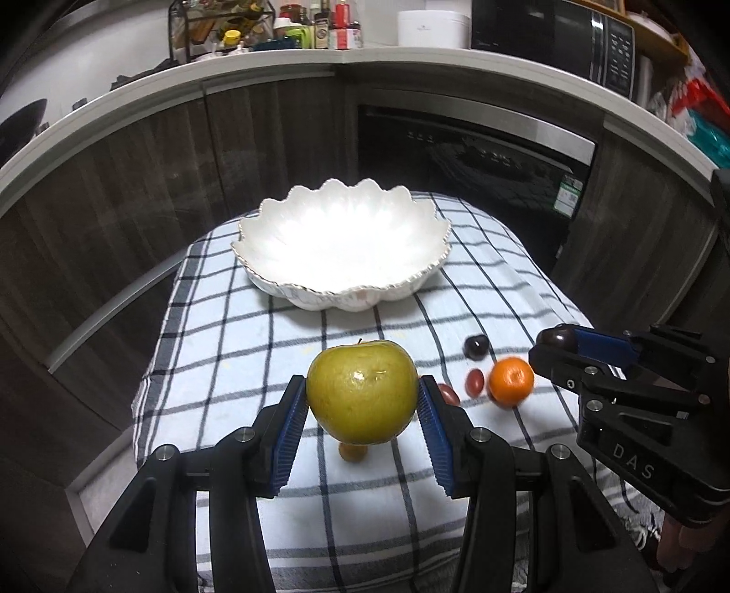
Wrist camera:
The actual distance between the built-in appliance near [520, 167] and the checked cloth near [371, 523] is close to 24.8 inches.
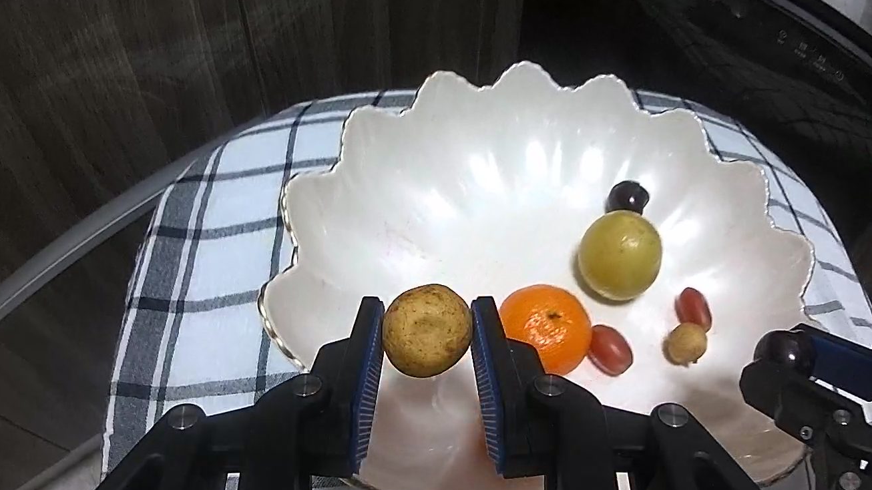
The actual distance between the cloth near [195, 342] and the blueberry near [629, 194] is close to 10.8 inches.
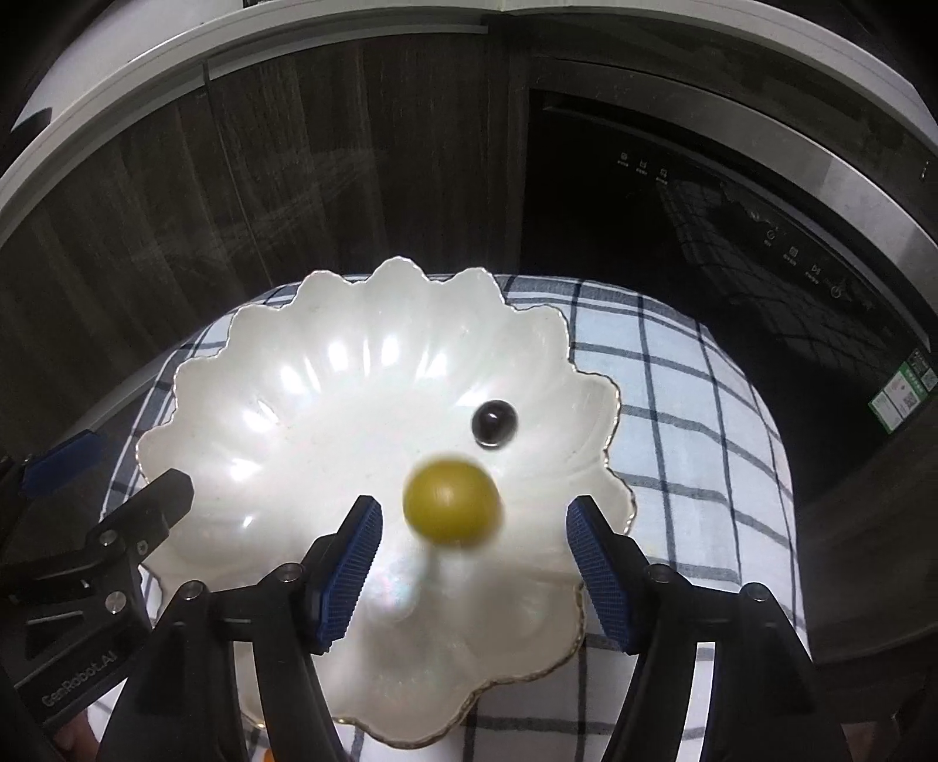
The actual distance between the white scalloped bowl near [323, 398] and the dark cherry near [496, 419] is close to 5.1 inches.
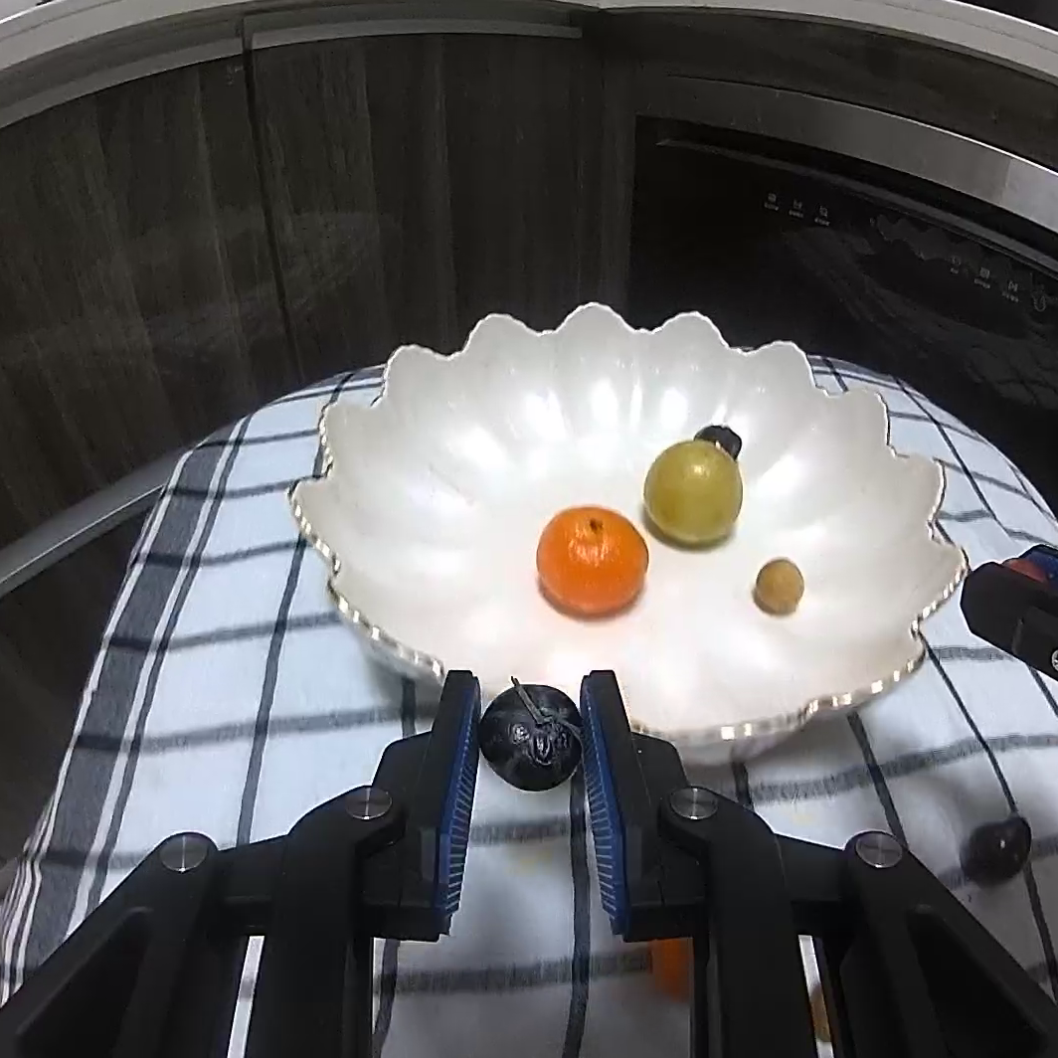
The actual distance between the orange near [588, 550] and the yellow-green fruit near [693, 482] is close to 2.5 inches.
